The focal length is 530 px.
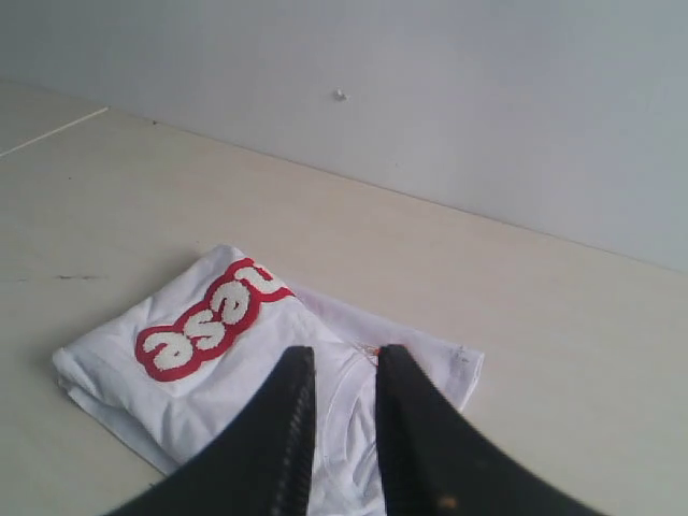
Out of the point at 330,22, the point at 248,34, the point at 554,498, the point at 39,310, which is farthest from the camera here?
the point at 248,34

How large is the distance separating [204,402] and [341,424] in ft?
0.38

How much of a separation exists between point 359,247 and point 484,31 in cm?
27.7

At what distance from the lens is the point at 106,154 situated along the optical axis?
0.86 meters

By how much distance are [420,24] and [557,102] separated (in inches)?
6.76

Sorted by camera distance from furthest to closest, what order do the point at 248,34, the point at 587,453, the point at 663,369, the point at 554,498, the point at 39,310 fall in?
the point at 248,34 > the point at 39,310 > the point at 663,369 > the point at 587,453 > the point at 554,498

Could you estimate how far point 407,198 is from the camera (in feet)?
2.43

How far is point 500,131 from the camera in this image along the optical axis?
61.7 centimetres

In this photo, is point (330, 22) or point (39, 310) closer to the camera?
point (39, 310)

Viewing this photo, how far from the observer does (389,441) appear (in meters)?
0.10

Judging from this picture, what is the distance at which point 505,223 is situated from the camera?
2.246 feet

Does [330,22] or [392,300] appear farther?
[330,22]

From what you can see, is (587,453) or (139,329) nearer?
(587,453)

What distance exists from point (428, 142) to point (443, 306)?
226 mm

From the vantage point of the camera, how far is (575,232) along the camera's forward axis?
640 mm

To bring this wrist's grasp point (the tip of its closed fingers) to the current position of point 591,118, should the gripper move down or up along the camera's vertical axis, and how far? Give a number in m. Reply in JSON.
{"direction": "up", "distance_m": 0.157}

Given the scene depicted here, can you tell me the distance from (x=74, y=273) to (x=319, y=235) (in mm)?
291

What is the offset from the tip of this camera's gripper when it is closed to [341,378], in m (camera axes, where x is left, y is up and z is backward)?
(0.002, -0.089, -0.342)

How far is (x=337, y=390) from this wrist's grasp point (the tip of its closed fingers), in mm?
351

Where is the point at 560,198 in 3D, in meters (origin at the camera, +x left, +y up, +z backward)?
(-0.256, 0.046, -0.624)

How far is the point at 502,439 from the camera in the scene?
0.44 m

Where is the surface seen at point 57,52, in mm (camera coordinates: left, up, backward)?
(539, 352, -1013)

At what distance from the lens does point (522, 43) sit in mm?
548

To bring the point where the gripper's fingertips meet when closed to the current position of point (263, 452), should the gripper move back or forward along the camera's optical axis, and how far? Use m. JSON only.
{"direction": "back", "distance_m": 0.045}

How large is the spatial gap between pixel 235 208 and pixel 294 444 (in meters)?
0.67

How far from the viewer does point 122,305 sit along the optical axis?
57.8 centimetres

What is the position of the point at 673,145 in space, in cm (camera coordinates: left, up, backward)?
(-32.6, 9.1, -52.7)
